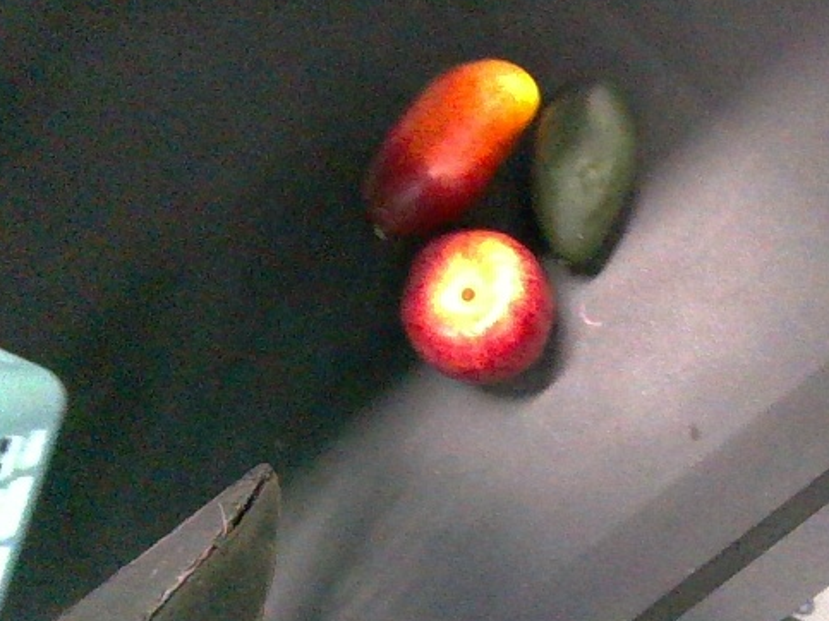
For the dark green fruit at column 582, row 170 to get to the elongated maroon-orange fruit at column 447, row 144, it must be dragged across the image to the left.
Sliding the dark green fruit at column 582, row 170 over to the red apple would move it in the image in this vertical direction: down.
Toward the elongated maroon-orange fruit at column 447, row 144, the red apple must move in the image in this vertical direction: up.
